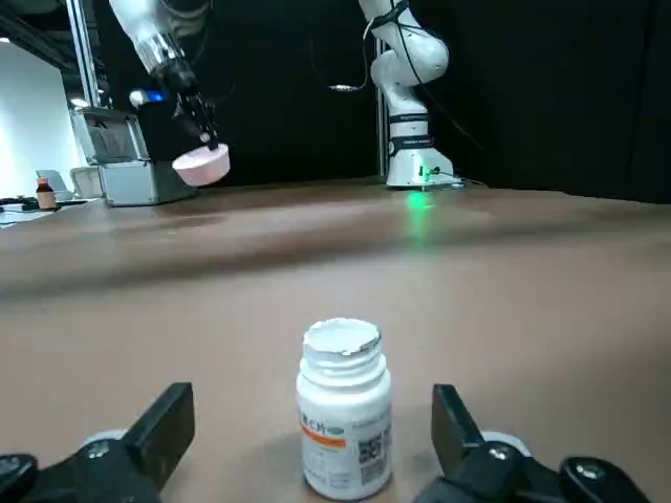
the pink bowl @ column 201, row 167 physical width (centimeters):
9
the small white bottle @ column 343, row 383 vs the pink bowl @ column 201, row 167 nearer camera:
small white bottle
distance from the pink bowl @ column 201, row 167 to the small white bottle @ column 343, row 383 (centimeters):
63
